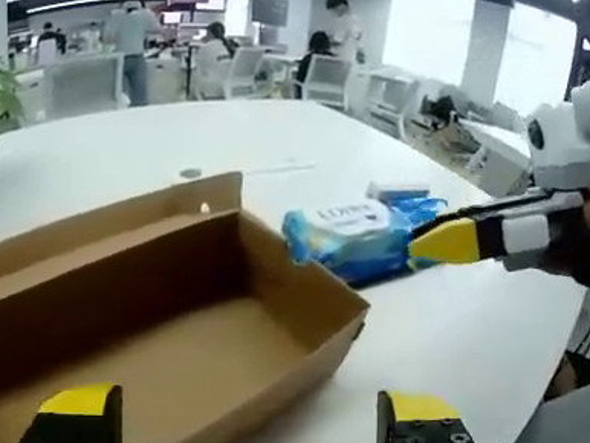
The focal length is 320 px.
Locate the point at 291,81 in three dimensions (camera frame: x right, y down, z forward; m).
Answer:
(0.003, -1.481, 3.221)

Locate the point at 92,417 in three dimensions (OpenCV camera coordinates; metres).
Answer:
(-0.057, 0.056, 0.067)

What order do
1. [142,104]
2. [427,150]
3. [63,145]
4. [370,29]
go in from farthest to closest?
[370,29], [427,150], [142,104], [63,145]

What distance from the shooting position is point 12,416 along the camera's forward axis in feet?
0.49

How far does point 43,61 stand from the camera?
136.43 inches

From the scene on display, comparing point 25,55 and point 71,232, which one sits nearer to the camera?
point 71,232

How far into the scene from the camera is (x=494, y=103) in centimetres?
399.2

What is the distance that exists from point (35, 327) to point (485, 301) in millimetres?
522

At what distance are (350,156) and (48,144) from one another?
0.75m

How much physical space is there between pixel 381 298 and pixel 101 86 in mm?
1808

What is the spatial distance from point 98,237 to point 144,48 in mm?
2737

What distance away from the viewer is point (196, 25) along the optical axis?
9.801ft

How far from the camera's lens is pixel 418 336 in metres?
0.32

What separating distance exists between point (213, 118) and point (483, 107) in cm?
475.8

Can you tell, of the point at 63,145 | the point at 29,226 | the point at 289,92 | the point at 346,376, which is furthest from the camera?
the point at 289,92

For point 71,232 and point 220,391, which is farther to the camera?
point 71,232

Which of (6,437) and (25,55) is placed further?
(25,55)

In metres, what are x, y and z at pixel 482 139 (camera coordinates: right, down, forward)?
(1.321, -0.592, 1.946)

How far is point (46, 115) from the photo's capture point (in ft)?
4.41

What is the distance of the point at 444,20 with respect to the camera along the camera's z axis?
4236 mm

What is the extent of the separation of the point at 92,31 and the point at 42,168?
5481mm

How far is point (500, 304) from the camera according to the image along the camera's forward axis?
39.5 cm

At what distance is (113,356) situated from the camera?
231 mm
